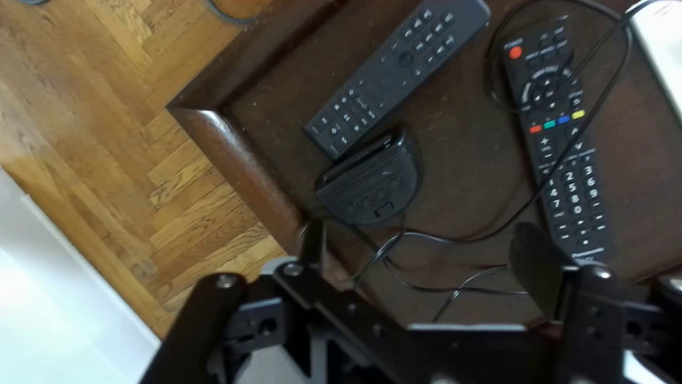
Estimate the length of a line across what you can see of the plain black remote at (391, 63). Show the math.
True size ≈ 4.5 cm
Opposite edges: (377, 48), (414, 89)
Apparent size = sqrt((414 - 377)^2 + (89 - 48)^2) = 55 px
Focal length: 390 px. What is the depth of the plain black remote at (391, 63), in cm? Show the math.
Depth = focal length * true size / apparent size = 390 * 4.5 / 55 = 31.9 cm
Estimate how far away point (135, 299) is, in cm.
142.5
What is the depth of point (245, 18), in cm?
100.1
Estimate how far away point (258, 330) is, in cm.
11.4
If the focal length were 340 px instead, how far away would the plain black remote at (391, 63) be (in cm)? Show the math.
Depth = focal length * true size / apparent size = 340 * 4.5 / 55 = 27.8 cm
